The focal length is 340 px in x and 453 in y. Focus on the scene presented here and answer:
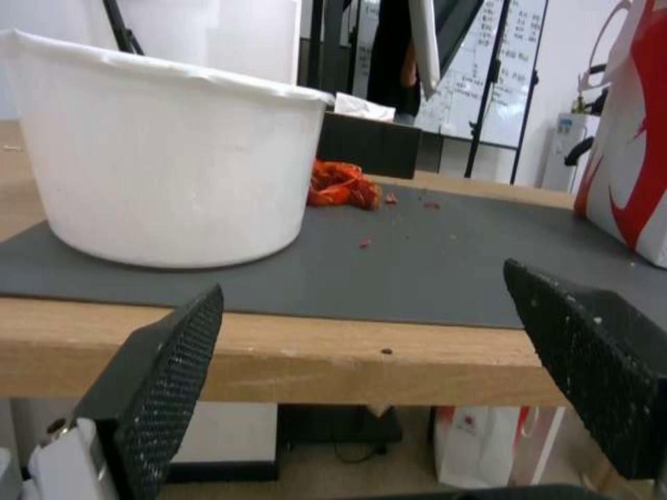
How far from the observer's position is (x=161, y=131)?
7.01 inches

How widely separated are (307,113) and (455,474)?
45.86 inches

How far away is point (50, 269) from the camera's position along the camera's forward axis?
193 mm

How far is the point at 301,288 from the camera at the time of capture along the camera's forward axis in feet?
0.718

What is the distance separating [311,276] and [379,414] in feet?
3.609

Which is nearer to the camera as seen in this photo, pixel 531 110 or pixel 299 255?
pixel 299 255

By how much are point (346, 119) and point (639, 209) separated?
44.8 centimetres

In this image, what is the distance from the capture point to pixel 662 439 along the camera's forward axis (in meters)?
0.067

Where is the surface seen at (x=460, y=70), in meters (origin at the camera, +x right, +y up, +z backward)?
(0.970, 1.028, -2.510)

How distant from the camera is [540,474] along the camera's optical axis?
1078mm

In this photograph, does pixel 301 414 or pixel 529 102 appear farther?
pixel 529 102

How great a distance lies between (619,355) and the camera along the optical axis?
73 millimetres

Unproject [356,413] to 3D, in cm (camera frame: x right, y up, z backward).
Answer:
(9.2, -43.8, -122.9)

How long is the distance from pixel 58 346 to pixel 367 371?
14.2 cm

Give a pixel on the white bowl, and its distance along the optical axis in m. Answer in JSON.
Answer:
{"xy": [160, 167], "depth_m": 0.185}

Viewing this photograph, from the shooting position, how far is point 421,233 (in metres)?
0.354

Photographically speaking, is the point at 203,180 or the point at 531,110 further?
the point at 531,110

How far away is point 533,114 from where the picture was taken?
2.754 metres
